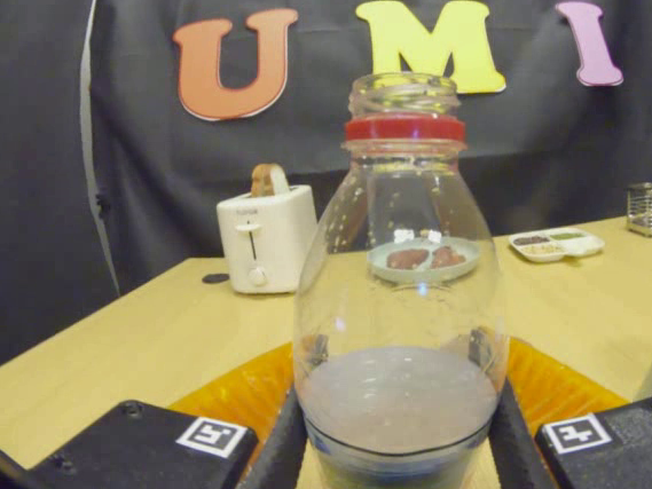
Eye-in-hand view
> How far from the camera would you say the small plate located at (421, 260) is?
8.0 centimeters
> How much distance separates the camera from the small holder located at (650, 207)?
51.7 centimeters
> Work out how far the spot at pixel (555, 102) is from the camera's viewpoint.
72.0 centimeters
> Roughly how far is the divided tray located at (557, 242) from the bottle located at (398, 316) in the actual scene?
63.8 centimeters
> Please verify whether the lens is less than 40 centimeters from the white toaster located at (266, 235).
No
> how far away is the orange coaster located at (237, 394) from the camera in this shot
10.7 centimeters
